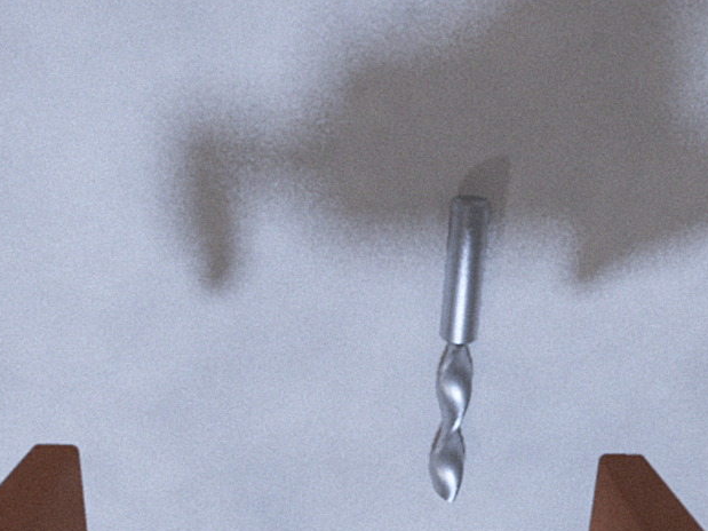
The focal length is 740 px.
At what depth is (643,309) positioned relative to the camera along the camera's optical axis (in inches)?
9.18

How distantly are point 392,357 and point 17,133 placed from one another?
129mm

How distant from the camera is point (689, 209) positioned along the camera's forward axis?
0.224 m

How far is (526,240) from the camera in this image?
0.224 metres

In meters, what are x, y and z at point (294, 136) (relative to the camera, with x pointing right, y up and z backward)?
(-0.017, 0.037, -0.211)

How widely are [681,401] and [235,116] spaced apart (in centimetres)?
16.9

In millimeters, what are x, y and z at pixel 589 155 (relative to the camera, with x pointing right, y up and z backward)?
(69, 33, -218)

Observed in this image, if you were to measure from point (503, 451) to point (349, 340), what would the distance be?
66 millimetres

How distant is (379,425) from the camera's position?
240 mm

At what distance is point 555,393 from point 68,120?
0.560ft

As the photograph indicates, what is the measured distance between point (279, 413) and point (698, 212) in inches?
5.66

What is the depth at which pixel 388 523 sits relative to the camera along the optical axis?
0.251 meters

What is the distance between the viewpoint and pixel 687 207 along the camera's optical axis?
0.735 feet

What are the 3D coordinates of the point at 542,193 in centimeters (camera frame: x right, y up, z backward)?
(5.6, 2.1, -22.0)

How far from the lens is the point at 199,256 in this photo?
0.220 metres

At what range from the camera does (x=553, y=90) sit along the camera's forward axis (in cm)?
21.2

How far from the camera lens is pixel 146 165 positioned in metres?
0.212
